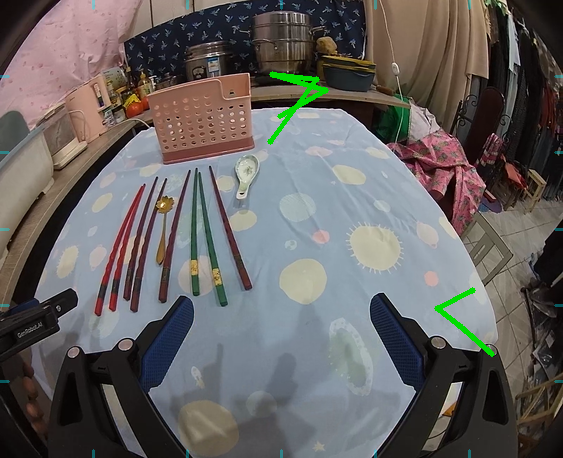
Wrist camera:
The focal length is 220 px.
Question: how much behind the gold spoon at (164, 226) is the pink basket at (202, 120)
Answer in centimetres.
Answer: About 6 centimetres.

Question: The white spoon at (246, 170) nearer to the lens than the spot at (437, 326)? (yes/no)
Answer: No.

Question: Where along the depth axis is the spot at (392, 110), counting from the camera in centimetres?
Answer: About 79 centimetres.

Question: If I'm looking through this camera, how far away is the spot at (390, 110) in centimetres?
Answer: About 79 centimetres.

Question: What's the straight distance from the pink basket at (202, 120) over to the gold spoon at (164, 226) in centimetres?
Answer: About 20 centimetres.

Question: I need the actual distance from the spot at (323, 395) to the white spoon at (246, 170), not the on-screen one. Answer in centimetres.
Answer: About 31 centimetres.

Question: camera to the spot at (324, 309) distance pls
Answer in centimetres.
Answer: About 19 centimetres.

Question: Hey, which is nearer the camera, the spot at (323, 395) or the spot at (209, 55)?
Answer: The spot at (323, 395).

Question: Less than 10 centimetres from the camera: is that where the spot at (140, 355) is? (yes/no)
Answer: Yes.

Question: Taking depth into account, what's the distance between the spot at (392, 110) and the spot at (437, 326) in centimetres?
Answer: About 98 centimetres.

